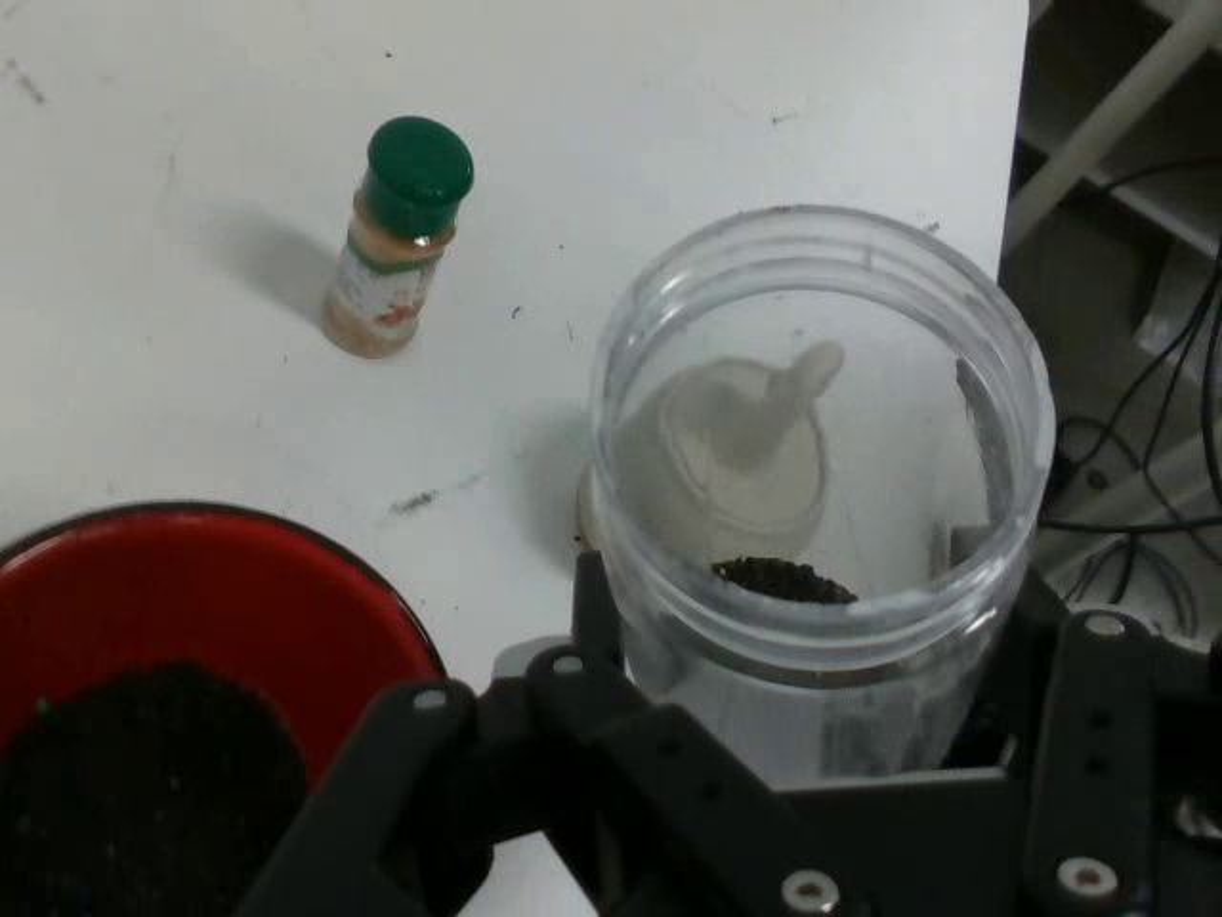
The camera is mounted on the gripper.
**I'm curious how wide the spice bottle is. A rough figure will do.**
0.03m.

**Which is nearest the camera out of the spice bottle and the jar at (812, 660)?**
The jar.

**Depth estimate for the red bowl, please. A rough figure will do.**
0.36m.

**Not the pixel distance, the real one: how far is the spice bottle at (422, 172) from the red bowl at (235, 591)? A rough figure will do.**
0.15m.

